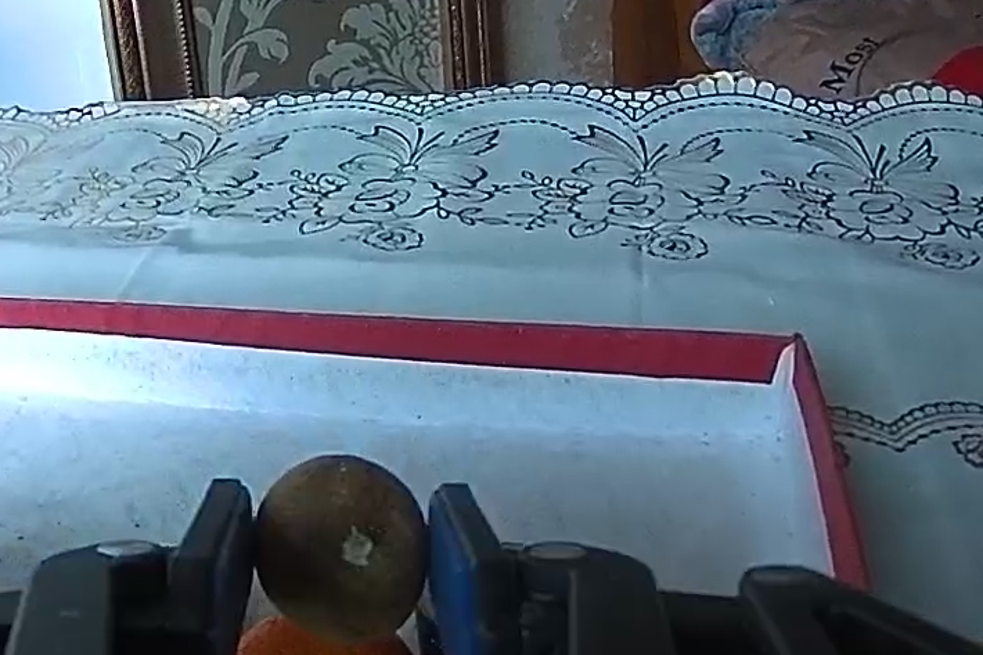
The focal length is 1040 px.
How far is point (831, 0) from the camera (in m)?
1.09
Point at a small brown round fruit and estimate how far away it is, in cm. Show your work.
Location: (341, 535)
Edge pixels: (341, 456), (341, 643)
Size in pixels = 643 - 456 = 187 px
Real size ≈ 2.6 cm
Distance from the camera = focal length × real size / size in pixels = 1040 × 2.6 / 187 = 14.5 cm
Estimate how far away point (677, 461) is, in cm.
27.9
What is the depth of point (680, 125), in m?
0.54
